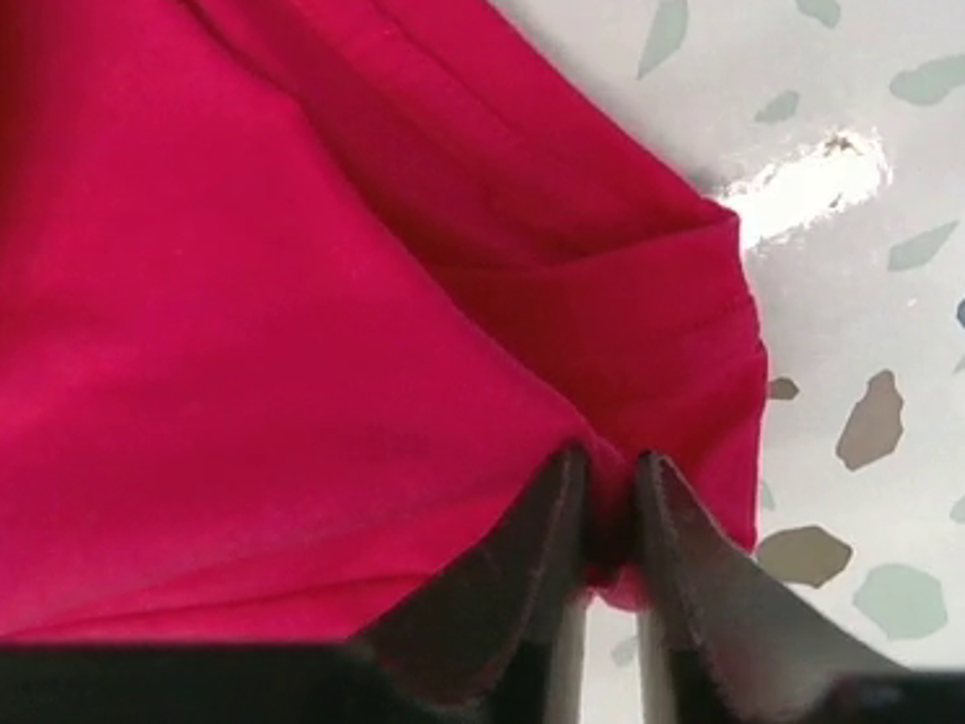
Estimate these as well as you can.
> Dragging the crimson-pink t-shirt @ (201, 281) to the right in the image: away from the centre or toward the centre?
Toward the centre
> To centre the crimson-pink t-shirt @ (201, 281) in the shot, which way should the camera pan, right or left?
Left
